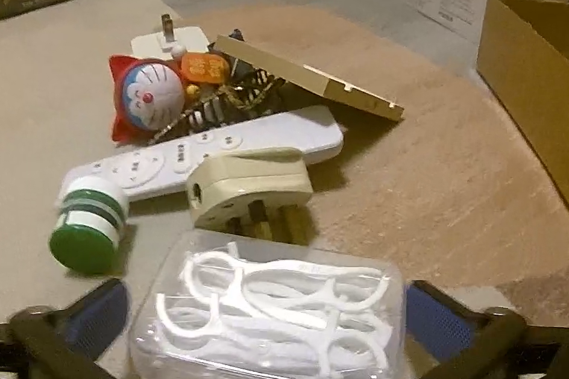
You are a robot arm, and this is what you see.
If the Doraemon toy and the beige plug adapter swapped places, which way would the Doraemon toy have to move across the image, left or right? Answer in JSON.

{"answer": "right"}

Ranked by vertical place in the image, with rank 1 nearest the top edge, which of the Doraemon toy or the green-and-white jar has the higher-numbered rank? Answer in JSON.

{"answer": "the green-and-white jar"}

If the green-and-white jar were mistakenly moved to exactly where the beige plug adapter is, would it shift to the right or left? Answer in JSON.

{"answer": "right"}

